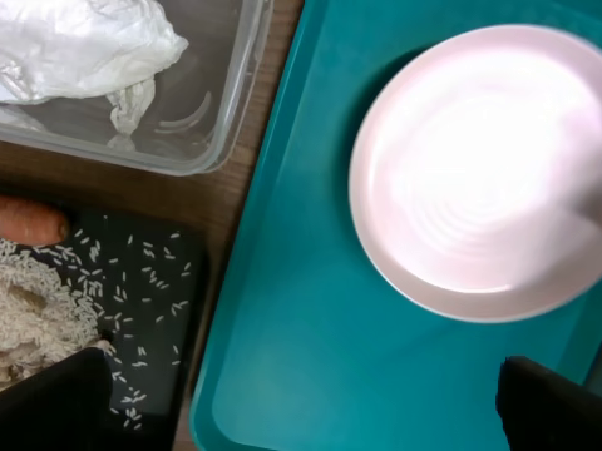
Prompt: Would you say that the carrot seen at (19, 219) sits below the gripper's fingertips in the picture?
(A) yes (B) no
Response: B

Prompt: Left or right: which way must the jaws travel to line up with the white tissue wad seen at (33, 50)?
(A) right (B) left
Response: B

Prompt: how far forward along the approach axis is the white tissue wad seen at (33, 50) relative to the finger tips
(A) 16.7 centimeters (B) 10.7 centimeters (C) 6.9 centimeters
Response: A

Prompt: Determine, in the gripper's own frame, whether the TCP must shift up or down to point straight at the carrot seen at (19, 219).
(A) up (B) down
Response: B

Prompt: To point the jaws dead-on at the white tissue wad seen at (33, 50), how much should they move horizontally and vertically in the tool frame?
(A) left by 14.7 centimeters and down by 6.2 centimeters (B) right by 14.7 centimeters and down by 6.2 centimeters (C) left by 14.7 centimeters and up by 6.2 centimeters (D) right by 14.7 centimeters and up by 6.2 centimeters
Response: C

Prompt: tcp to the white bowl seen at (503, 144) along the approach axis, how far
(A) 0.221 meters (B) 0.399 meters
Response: A

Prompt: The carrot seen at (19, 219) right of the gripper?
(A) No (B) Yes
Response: A

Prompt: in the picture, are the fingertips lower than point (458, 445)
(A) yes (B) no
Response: B

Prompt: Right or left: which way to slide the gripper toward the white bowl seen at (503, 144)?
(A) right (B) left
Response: A

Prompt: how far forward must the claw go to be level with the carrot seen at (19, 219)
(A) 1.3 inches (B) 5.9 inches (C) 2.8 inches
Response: B

